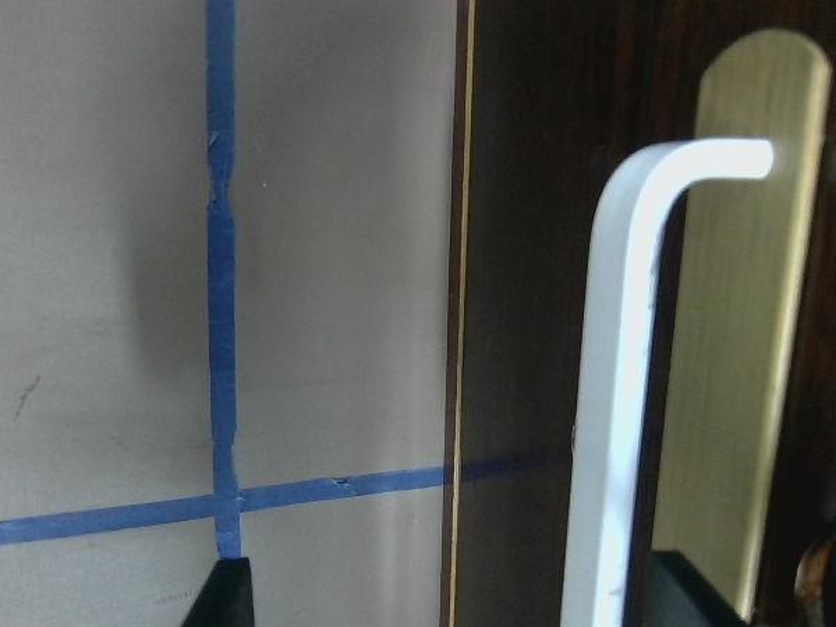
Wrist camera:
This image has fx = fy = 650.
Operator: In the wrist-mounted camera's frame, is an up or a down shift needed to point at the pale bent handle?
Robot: Up
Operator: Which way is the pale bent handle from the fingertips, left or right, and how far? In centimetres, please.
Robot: Right: 3.5 cm
